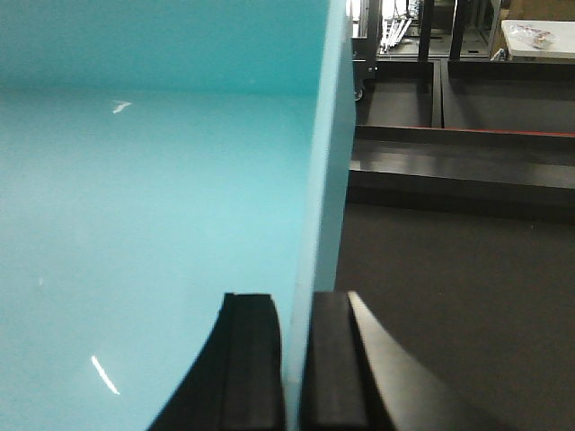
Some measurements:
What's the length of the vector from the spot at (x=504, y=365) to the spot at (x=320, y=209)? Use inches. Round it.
23 inches
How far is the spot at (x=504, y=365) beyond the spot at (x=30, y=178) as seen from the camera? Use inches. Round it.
13 inches
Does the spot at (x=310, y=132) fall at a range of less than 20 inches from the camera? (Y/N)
Y
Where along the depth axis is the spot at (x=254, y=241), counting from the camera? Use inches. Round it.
8 inches
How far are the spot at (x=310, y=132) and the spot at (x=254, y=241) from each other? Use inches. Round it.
3 inches
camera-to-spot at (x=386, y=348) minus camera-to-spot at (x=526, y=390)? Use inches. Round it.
-18 inches
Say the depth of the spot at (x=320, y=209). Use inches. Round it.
5 inches
